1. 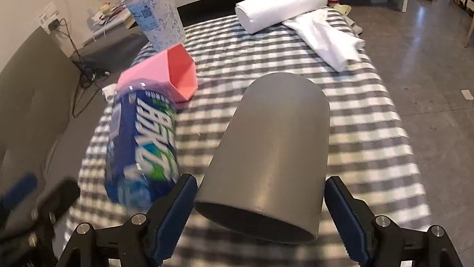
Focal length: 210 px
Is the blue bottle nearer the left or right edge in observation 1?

left

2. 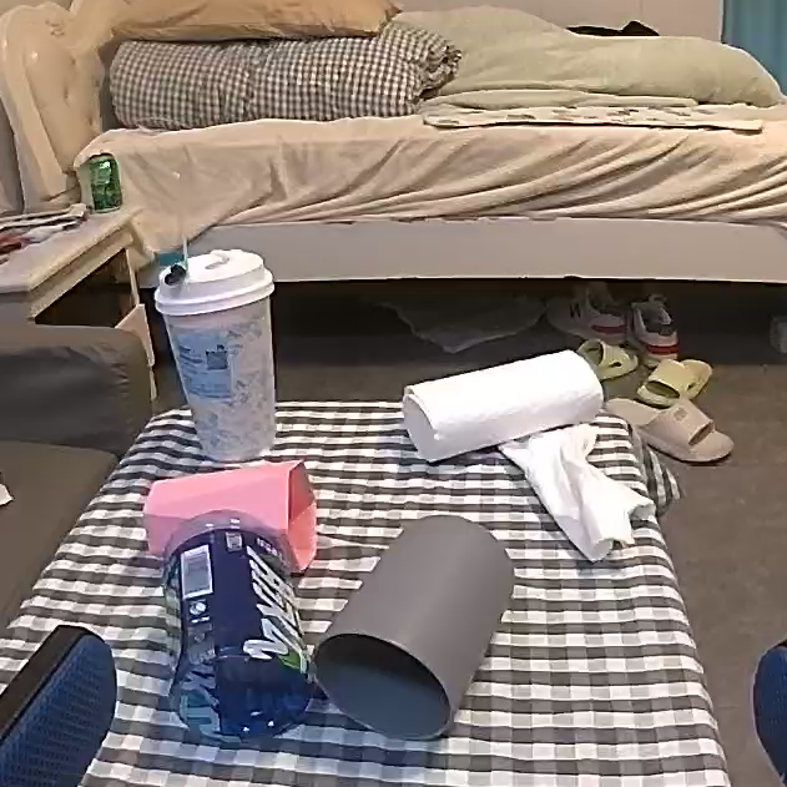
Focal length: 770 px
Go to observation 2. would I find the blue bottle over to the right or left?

left

